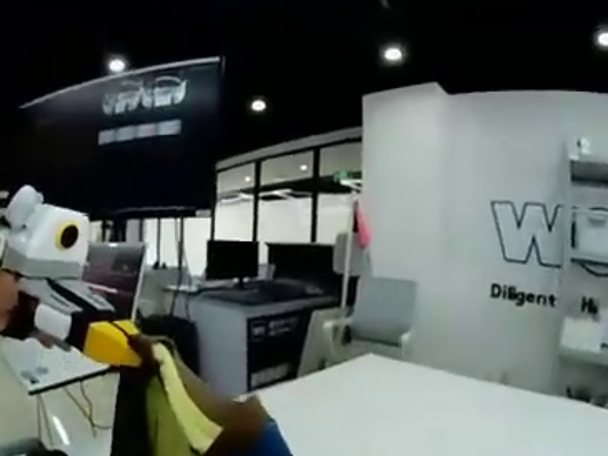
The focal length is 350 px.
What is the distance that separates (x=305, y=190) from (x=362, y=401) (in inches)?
144.22

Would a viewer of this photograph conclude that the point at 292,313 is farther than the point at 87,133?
Yes

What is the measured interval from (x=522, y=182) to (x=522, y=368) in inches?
55.15

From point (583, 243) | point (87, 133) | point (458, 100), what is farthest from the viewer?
point (458, 100)

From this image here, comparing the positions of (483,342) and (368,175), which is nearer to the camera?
(483,342)

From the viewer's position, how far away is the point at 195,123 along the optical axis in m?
0.685

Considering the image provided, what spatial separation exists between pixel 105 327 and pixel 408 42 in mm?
3296

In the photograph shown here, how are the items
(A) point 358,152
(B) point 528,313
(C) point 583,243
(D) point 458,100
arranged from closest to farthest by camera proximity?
(C) point 583,243 < (B) point 528,313 < (D) point 458,100 < (A) point 358,152

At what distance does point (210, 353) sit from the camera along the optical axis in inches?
95.35

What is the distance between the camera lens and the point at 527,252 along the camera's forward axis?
2253 mm

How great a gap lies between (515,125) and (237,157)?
12.917ft

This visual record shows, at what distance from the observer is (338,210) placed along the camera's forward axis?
13.038 ft

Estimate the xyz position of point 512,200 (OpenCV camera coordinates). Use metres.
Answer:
(1.578, -0.293, 2.366)

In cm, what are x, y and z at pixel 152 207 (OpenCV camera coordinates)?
(-31.1, -5.4, 68.7)

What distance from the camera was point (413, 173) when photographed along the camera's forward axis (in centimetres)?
268.3

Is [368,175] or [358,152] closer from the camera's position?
[368,175]

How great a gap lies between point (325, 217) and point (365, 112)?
57.01 inches

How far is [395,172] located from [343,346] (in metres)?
1.439

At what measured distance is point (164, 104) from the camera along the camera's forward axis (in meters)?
0.689

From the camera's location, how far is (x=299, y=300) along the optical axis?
2552mm

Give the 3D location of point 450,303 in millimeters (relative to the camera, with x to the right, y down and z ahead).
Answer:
(1161, 549, 2560)

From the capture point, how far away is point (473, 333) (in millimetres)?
2406

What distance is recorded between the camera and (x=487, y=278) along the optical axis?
2.415 meters
